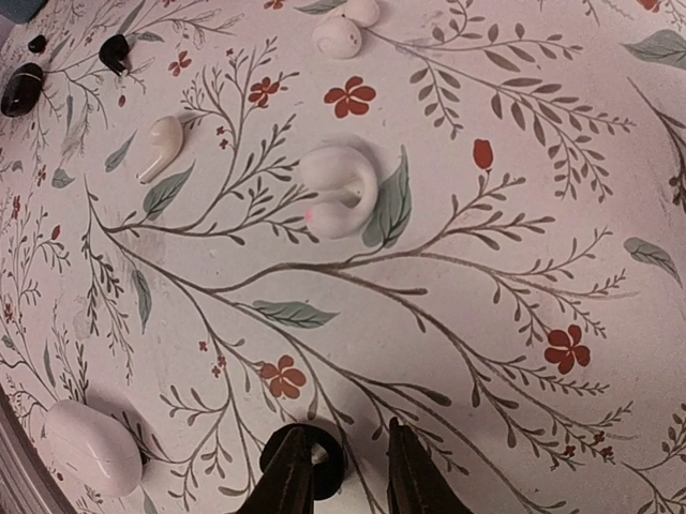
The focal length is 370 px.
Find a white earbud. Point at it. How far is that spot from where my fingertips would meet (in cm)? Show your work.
Where the fingertips would meet: pixel (349, 441), depth: about 9.3 cm
White earbud: pixel (337, 171), depth: about 10.3 cm
Ahead = object depth - fingertip depth = 10.3 - 9.3 = 1.0 cm
Right of the fingertips: about -0.3 cm
Down from the fingertips: about -7.6 cm
Straight-line distance = sqrt(ahead^2 + right^2 + down^2) = sqrt(1.0^2 + (-0.3)^2 + (-7.6)^2) = 7.7 cm
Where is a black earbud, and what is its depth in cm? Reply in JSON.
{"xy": [115, 48], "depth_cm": 15.4}
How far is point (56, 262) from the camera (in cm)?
16.2
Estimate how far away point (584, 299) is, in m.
0.088
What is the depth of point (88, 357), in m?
0.146
